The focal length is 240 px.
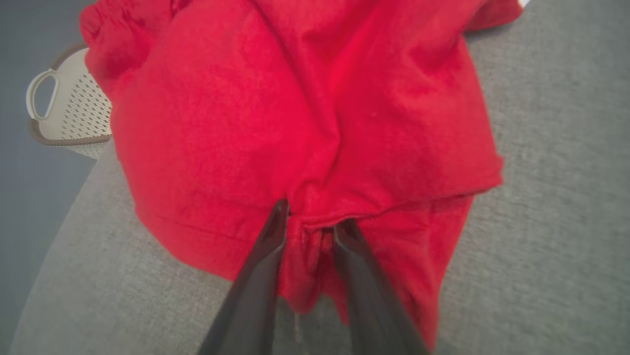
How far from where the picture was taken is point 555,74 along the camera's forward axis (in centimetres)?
10.7

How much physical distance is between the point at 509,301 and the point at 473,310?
0.013 meters

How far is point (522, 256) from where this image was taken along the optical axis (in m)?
0.086

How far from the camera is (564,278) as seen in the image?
0.269 ft

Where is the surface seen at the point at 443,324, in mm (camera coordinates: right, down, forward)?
(45, 47, 82)

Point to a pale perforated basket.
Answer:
[64, 113]

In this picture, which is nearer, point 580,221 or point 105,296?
point 580,221

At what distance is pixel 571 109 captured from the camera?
10.1 centimetres

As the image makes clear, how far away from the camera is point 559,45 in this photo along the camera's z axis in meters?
0.113

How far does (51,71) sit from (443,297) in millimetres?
818

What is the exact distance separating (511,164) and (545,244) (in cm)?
3.3

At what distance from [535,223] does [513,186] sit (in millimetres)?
16

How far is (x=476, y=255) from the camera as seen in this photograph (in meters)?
0.087

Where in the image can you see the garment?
[305, 109]

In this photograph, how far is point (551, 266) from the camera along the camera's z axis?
84mm

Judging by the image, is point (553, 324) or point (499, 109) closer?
point (553, 324)

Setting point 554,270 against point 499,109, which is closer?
point 554,270

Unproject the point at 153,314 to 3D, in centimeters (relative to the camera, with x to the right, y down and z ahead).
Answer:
(-6.9, 5.4, 10.2)

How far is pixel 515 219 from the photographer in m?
0.090
